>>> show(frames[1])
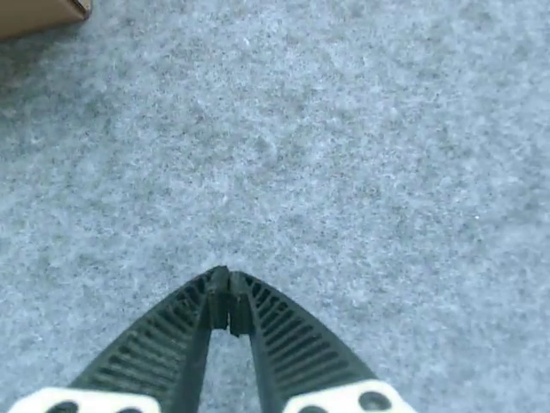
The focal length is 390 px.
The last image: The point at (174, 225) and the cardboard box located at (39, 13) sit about 0.12 m from each other.
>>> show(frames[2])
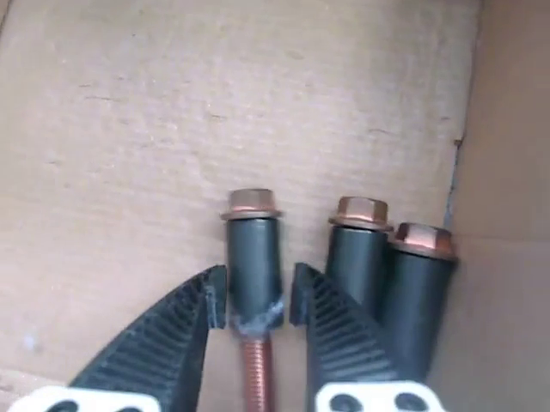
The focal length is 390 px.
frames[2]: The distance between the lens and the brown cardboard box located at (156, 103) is 0.16 m.
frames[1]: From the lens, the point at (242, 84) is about 0.17 m away.
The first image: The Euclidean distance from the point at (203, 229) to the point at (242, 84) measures 0.07 m.
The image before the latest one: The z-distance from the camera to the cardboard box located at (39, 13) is 0.18 m.
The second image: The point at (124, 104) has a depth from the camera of 0.16 m.
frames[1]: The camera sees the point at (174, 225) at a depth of 0.17 m.
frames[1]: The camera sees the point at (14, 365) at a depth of 0.17 m.
